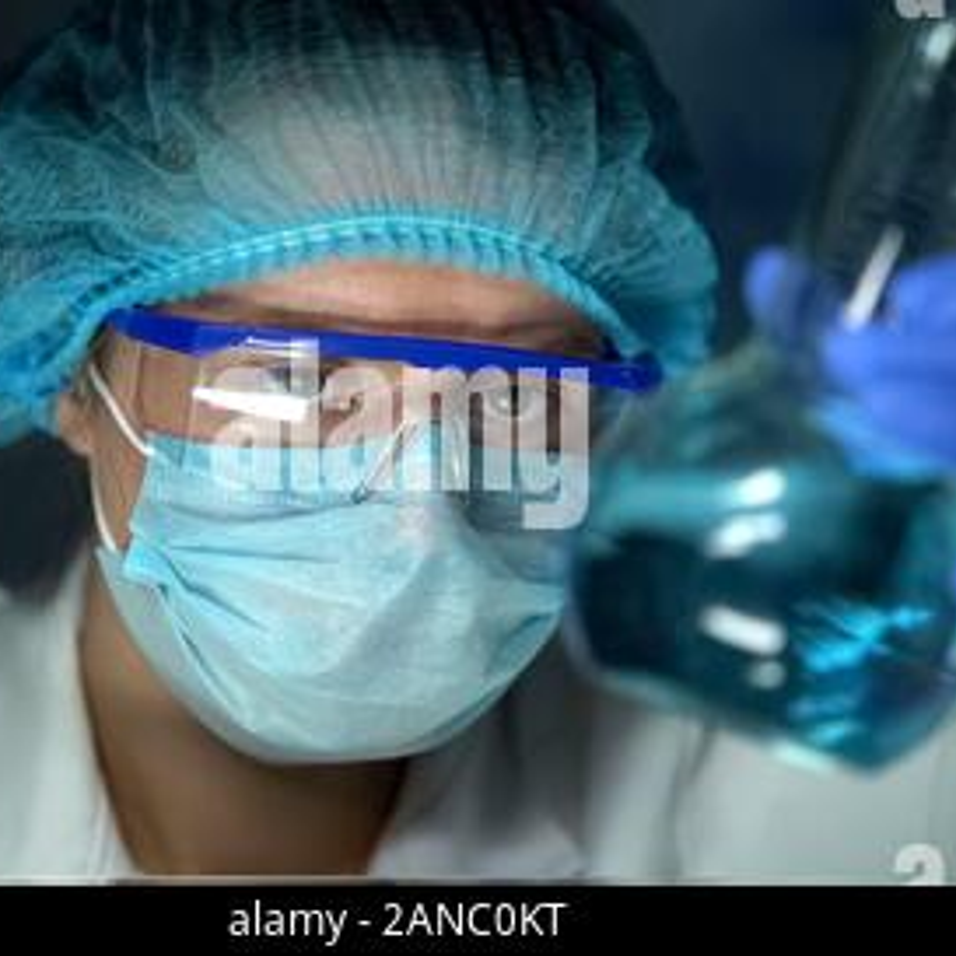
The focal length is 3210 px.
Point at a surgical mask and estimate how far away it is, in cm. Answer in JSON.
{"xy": [323, 600], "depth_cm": 86.3}
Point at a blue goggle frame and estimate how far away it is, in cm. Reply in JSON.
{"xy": [379, 348], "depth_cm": 85.3}
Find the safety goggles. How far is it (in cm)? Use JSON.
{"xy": [362, 393], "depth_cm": 85.9}
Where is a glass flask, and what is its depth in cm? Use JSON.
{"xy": [796, 474], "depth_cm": 78.2}
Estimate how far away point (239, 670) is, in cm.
87.9
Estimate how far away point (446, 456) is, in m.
0.86
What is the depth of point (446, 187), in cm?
86.3
